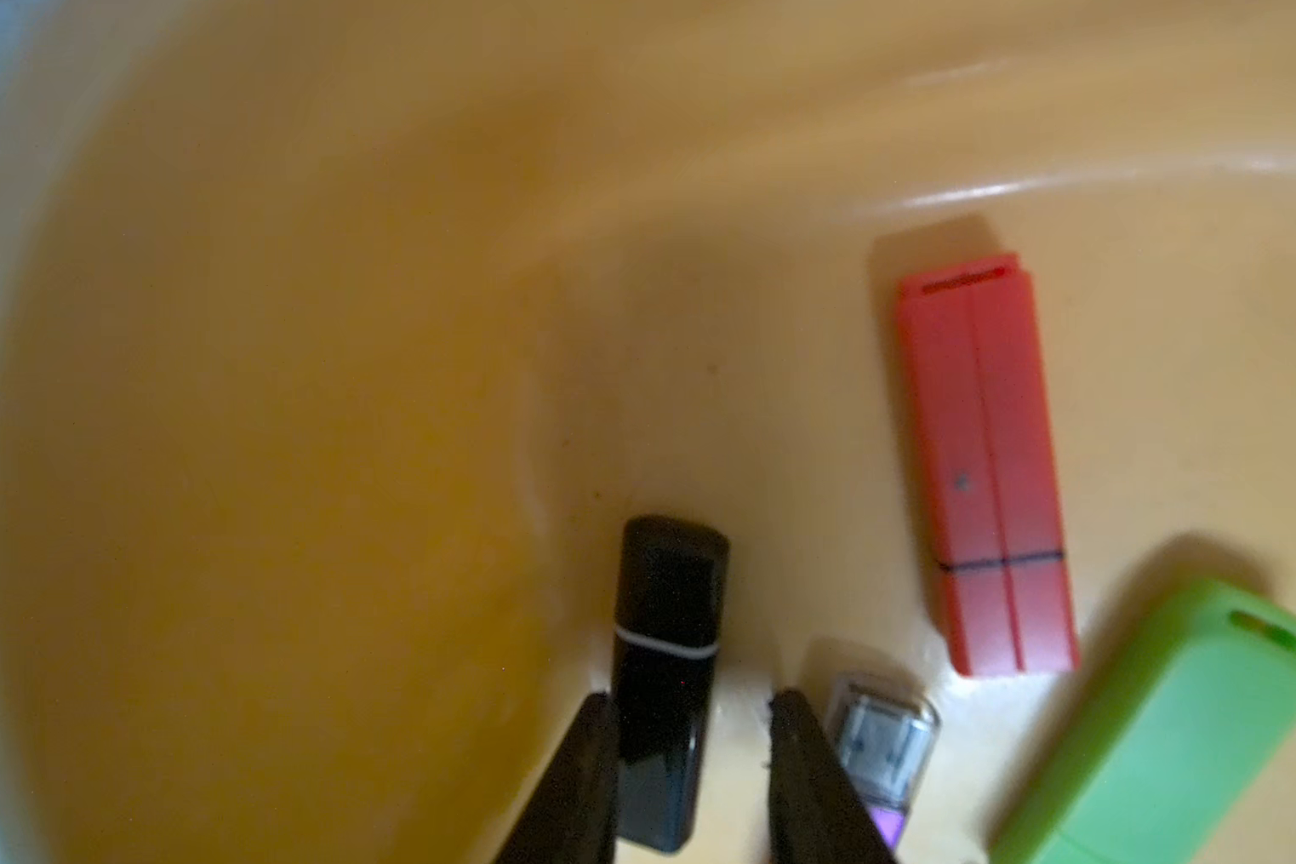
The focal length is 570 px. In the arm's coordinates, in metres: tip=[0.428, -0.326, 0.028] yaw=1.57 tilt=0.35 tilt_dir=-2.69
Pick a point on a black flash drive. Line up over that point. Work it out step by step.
Black flash drive: pixel (670, 590)
Spot straight below the gripper: (711, 716)
Offset right in the image ~ -0.006 m
Offset up in the image ~ 0.021 m
Image right, in the arm's axes = (cos(yaw), sin(yaw)) = (cos(1.57), sin(1.57)) = (0.001, 1.000)
Image up, in the arm's axes = (-sin(yaw), cos(yaw)) = (-1.000, 0.001)
Move = offset right * image right + offset up * image up = -0.006 * (0.001, 1.000) + 0.021 * (-1.000, 0.001) = (-0.021, -0.006) m
Goal = tip + move = (0.428, -0.326) + (-0.021, -0.006) = (0.407, -0.332) m
Distance to move = sqrt((-0.021)**2 + (-0.006)**2) = 0.022 m
Lined up already (within 0.02 m)? 0.022 >= 0.02, so no
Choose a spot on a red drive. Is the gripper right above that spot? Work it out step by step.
Red drive: pixel (984, 458)
Spot straight below the gripper: (711, 716)
Offset right in the image ~ 0.040 m
Offset up in the image ~ 0.043 m
Image right, in the arm's axes = (cos(yaw), sin(yaw)) = (cos(1.57), sin(1.57)) = (0.001, 1.000)
Image up, in the arm's axes = (-sin(yaw), cos(yaw)) = (-1.000, 0.001)
Move = offset right * image right + offset up * image up = 0.040 * (0.001, 1.000) + 0.043 * (-1.000, 0.001) = (-0.043, 0.040) m
Goal = tip + move = (0.428, -0.326) + (-0.043, 0.040) = (0.385, -0.286) m
Distance to move = sqrt((-0.043)**2 + 0.040**2) = 0.059 m
Lined up (within 0.02 m)? 0.059 >= 0.02, so no
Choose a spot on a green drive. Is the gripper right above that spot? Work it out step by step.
Green drive: pixel (1167, 730)
Spot straight below the gripper: (711, 716)
Offset right in the image ~ 0.066 m
Offset up in the image ~ 0.007 m (measured parallel to the ground, though from here the point appears below the landing spot)
Image right, in the arm's axes = (cos(yaw), sin(yaw)) = (cos(1.57), sin(1.57)) = (0.001, 1.000)
Image up, in the arm's axes = (-sin(yaw), cos(yaw)) = (-1.000, 0.001)
Move = offset right * image right + offset up * image up = 0.066 * (0.001, 1.000) + 0.007 * (-1.000, 0.001) = (-0.007, 0.066) m
Goal = tip + move = (0.428, -0.326) + (-0.007, 0.066) = (0.421, -0.260) m
Distance to move = sqrt((-0.007)**2 + 0.066**2) = 0.066 m
Lined up (within 0.02 m)? 0.066 >= 0.02, so no
